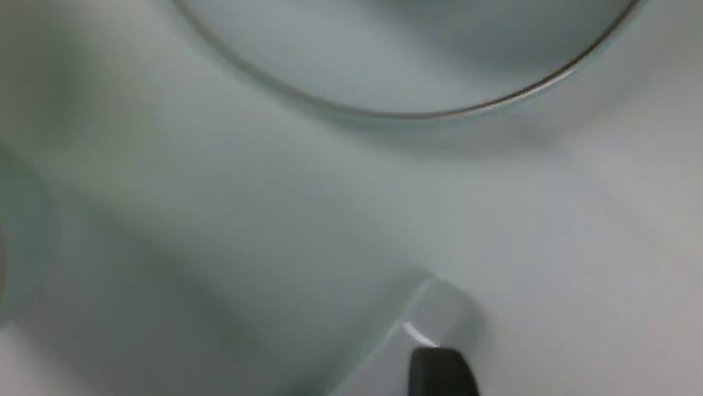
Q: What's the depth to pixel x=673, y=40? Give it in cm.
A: 27.3
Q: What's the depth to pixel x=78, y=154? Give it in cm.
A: 27.8
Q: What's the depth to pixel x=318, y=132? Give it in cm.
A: 27.6
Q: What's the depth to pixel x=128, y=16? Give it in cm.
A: 27.3
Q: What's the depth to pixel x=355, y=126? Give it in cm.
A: 27.6
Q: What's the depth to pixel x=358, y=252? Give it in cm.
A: 28.1
